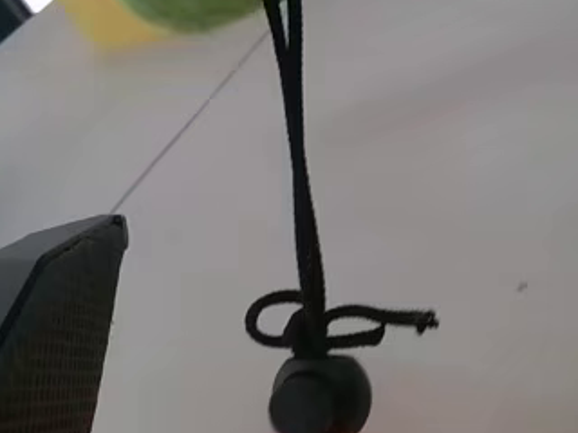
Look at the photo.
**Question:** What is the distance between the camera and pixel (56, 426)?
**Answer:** 76 mm

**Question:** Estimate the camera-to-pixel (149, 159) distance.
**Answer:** 347 mm

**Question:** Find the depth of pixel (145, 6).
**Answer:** 125 mm

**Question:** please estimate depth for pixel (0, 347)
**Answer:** 65 mm

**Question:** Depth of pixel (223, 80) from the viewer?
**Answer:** 371 mm

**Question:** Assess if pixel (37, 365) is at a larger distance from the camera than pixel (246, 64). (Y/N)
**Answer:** N

